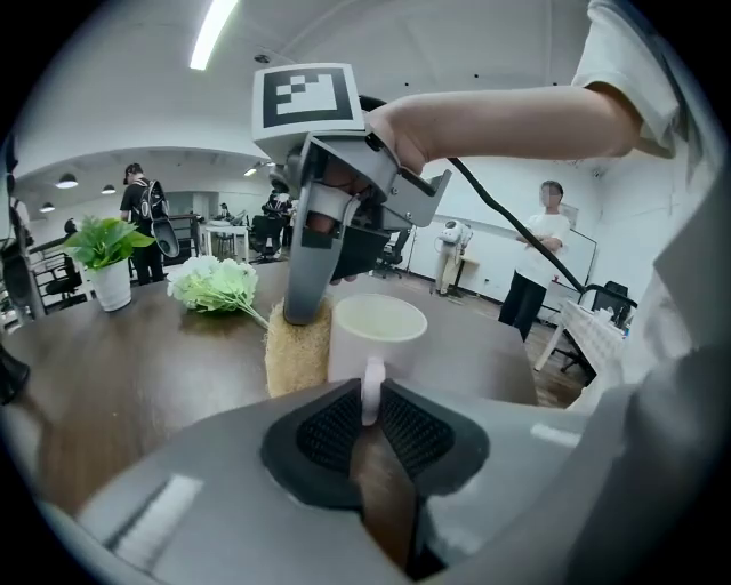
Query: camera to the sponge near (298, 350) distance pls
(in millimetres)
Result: 128 millimetres.
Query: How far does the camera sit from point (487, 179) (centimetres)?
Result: 253 centimetres.
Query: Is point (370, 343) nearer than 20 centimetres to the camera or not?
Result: Yes.
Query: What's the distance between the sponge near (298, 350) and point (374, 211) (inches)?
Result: 5 inches.
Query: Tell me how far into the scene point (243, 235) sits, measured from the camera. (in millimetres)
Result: 2714 millimetres.
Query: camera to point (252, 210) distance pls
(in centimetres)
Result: 369 centimetres.
